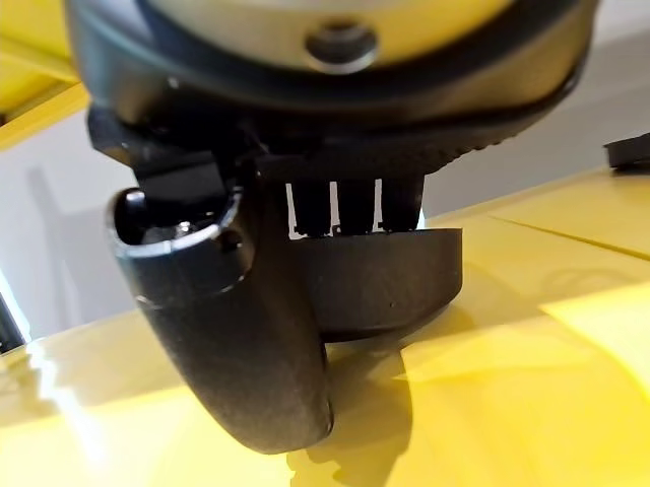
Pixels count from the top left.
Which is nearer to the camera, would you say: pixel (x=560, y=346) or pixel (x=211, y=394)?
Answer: pixel (x=211, y=394)
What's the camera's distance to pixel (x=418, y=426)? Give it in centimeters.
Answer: 9.8
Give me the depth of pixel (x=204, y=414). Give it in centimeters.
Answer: 13.8
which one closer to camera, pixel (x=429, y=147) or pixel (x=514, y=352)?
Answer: pixel (x=429, y=147)
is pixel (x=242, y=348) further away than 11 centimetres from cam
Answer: no
